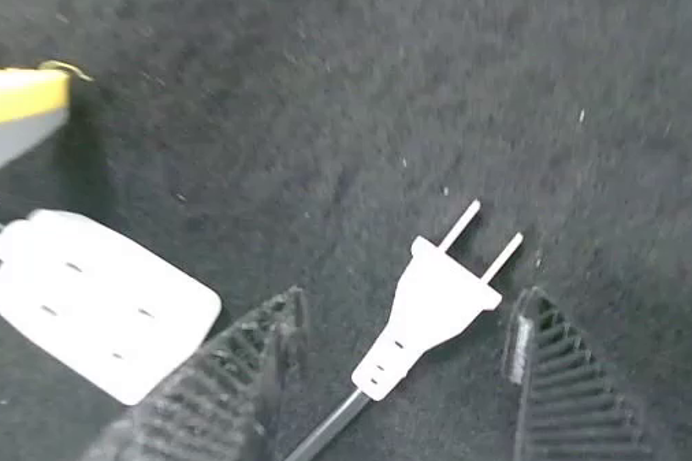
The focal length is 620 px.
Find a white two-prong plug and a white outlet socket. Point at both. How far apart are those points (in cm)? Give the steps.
White two-prong plug: at (438, 305), depth ~ 15.6 cm
White outlet socket: at (104, 303), depth ~ 15.1 cm
Offset in the image plane ~ 8.2 cm
Depth offset = 15.6 - 15.1 = 0.5 cm
Total distance = sqrt(offset in the image plane**2 + depth offset**2) = sqrt(8.2**2 + 0.5**2) = 8.2 cm
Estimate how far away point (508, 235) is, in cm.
15.7
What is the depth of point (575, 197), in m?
0.155
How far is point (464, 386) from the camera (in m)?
0.158
